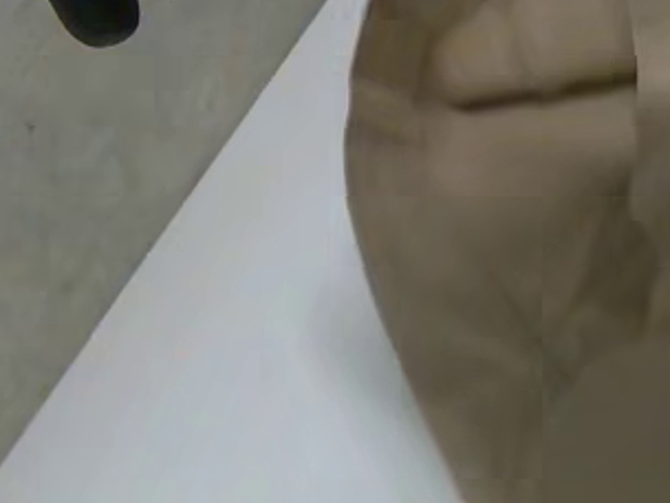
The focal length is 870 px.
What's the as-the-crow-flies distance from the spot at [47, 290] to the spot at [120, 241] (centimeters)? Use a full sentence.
The 3D distance between the spot at [47, 290] and the spot at [120, 241] comes to 5.1 cm.

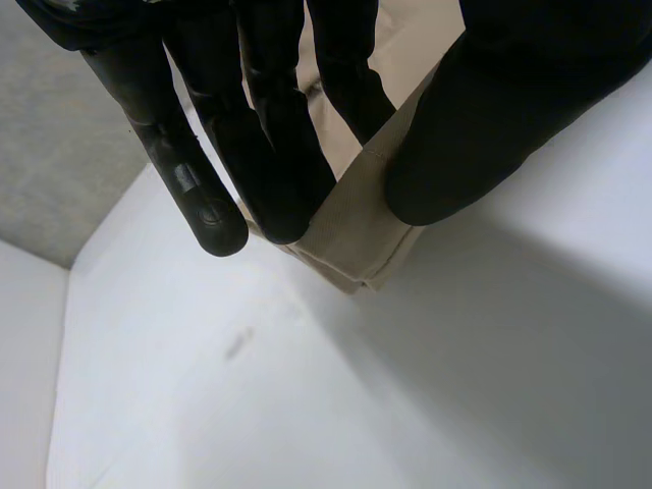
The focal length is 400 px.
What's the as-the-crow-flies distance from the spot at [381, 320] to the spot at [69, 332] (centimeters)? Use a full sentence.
The 3D distance between the spot at [381, 320] and the spot at [69, 332] comes to 51.4 cm.

